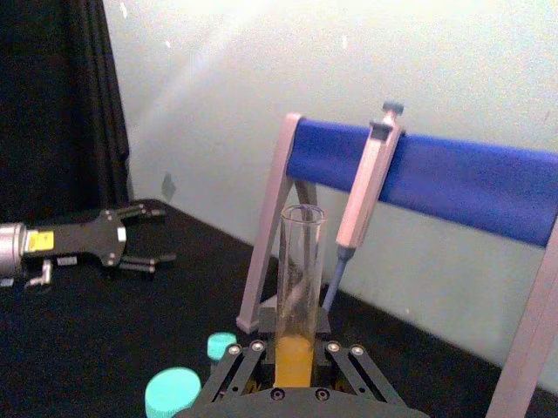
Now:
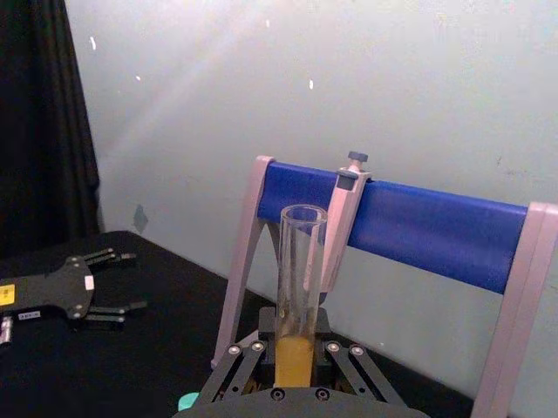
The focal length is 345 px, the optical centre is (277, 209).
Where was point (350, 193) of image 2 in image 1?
[384, 146]
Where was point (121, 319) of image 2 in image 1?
[152, 269]
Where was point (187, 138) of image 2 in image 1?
[216, 104]
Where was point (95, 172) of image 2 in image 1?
[125, 142]
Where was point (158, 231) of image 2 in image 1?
[185, 198]
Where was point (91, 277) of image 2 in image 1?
[123, 229]
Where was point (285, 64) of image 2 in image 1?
[317, 22]
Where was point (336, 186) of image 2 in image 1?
[369, 139]
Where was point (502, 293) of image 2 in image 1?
[542, 246]
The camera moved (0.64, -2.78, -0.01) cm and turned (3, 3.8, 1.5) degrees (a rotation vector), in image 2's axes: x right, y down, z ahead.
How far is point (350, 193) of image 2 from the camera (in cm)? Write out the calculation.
Match in image 1: (384, 146)
Lens distortion: small
Corrected for the turn = (384, 146) rotated by (-3, -3.8, -1.5) degrees = (357, 163)
Parallax in y = 163 - 193 = -30 px
Pixels from centre = 163 - 209 = -46 px
Depth = (focal length * move down - pixels from centre * move ahead) / parallax = (345 * (-2.78) - (-46) * (-0.01)) / (-30) = (-959.1 - 0.46) / (-30) = -959.56 / (-30) = 32.0 cm
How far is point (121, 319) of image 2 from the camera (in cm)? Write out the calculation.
Match in image 1: (152, 269)
Lens distortion: small
Corrected for the turn = (152, 269) rotated by (-3, -3.8, -1.5) degrees = (126, 293)
Parallax in y = 293 - 319 = -26 px
Pixels from centre = 293 - 209 = 84 px
Depth = (focal length * move down - pixels from centre * move ahead) / parallax = (345 * (-2.78) - 84 * (-0.01)) / (-26) = (-959.1 - (-0.84)) / (-26) = -958.26 / (-26) = 36.9 cm
